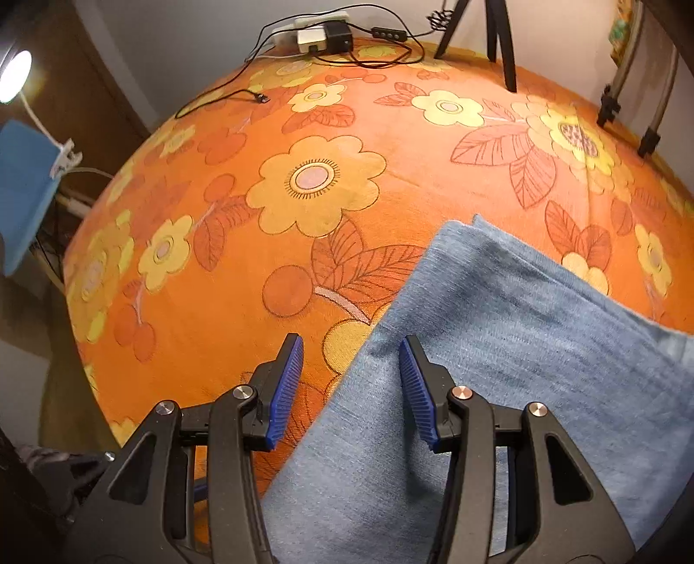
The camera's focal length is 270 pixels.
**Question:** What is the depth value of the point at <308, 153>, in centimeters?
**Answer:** 20.8

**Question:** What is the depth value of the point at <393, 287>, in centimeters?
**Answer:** 14.8

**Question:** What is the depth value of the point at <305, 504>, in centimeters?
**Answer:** 9.3

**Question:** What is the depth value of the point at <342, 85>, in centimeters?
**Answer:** 25.9

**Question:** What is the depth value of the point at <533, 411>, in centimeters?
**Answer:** 6.3

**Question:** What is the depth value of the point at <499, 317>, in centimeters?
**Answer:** 12.0

